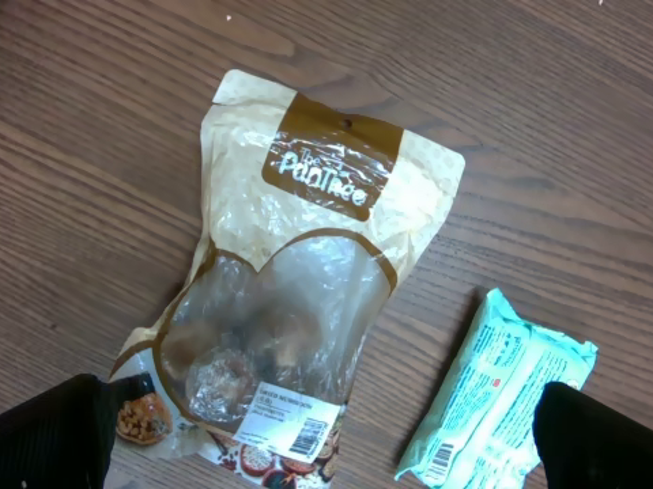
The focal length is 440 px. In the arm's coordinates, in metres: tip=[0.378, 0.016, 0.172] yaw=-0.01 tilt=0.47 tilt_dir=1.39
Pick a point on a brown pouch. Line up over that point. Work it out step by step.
Brown pouch: pixel (291, 258)
Spot straight below the gripper: (295, 309)
Gap right in the picture ~ -0.002 m
Gap up in the picture ~ 0.028 m
Picture right, in the arm's axes = (cos(yaw), sin(yaw)) = (cos(-0.01), sin(-0.01)) = (1.000, -0.010)
Picture up, in the arm's axes = (-sin(yaw), cos(yaw)) = (0.010, 1.000)
Move = gap right * picture right + gap up * picture up = -0.002 * (1.000, -0.010) + 0.028 * (0.010, 1.000) = (-0.002, 0.028) m
New position = tip + move = (0.378, 0.016) + (-0.002, 0.028) = (0.376, 0.044) m
Length of the move = sqrt((-0.002)**2 + 0.028**2) = 0.028 m
Lined up already (within 0.02 m)? 0.028 >= 0.02, so no
